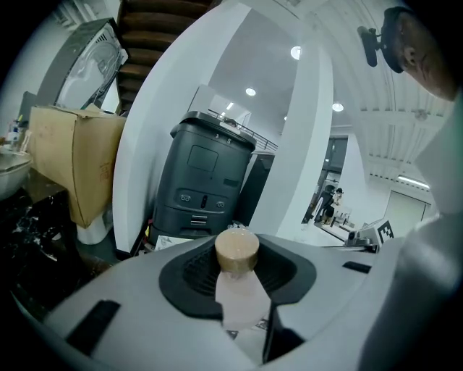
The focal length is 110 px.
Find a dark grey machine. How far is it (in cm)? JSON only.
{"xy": [202, 180], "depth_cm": 63.5}
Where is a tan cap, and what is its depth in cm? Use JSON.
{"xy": [236, 249], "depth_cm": 8.8}
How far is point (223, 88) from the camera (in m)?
4.18
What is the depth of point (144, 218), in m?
0.76
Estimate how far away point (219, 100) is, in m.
4.75
